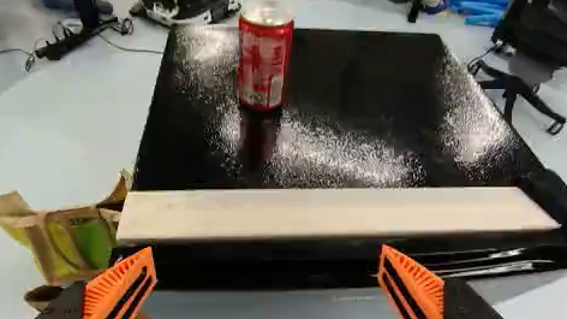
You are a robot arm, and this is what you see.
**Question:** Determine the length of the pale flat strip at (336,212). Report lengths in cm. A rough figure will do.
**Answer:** The true length of the pale flat strip at (336,212), not its pixel size, is 43 centimetres.

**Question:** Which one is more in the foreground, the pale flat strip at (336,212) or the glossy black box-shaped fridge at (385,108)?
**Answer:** Comparing the pale flat strip at (336,212) with the glossy black box-shaped fridge at (385,108), the nearer to the camera is the pale flat strip.

